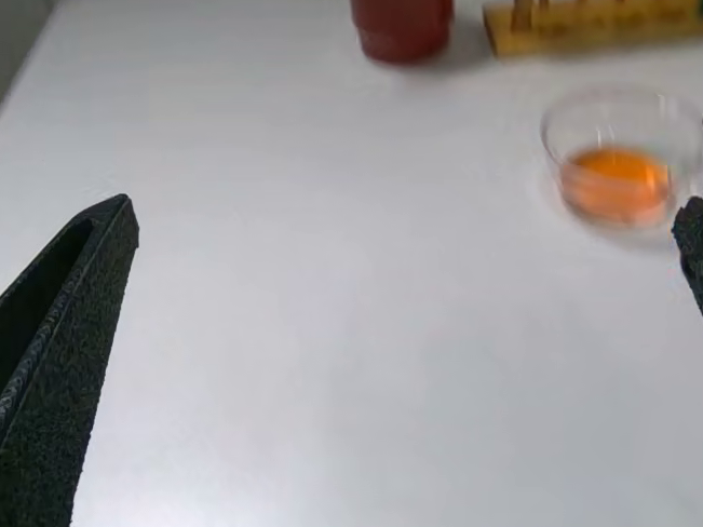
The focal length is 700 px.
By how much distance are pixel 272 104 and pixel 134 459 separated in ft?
0.92

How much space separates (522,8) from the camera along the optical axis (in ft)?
1.64

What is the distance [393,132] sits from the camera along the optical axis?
467 mm

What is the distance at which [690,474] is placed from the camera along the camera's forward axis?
0.951ft

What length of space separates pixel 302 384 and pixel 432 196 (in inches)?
5.79

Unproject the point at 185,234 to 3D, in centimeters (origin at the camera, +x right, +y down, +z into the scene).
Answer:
(-10.2, -1.8, 42.6)

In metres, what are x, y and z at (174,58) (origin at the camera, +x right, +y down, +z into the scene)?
(-0.146, -0.169, 0.568)

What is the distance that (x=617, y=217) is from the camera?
39.0 cm

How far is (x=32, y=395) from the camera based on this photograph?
0.08 meters

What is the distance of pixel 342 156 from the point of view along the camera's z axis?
0.46 metres

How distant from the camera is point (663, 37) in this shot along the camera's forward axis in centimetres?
49.9

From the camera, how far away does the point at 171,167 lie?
472mm

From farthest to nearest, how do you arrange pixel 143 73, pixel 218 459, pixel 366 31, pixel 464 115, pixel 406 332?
pixel 143 73 > pixel 366 31 > pixel 464 115 > pixel 406 332 > pixel 218 459

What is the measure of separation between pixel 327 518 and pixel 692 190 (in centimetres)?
27.3

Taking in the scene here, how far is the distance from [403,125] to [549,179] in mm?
107

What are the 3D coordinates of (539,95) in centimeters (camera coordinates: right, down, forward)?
(12.9, -11.6, 47.4)

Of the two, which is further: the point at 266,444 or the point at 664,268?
the point at 664,268

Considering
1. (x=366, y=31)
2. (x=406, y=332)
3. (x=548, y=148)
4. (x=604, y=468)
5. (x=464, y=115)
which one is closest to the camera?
(x=604, y=468)

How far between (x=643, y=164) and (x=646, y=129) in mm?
40

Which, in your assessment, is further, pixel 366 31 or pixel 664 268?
pixel 366 31

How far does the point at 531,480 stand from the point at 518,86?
288 mm

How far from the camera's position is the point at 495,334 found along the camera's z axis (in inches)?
13.74

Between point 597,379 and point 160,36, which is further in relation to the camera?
point 160,36
